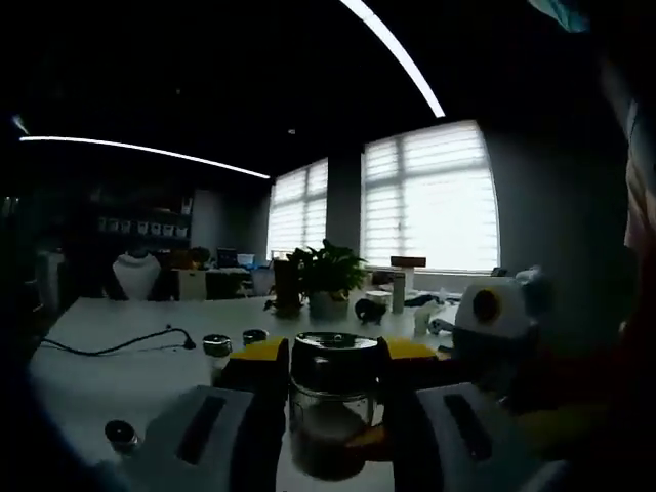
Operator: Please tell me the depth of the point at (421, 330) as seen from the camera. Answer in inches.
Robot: 29.3 in.
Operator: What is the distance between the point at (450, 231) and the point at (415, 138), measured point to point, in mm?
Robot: 1250 mm.
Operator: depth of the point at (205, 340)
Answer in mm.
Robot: 305 mm.
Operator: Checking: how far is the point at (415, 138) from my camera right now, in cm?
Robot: 236.9 cm.
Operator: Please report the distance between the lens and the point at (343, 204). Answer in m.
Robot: 2.999 m.
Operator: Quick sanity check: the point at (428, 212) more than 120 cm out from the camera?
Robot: Yes.
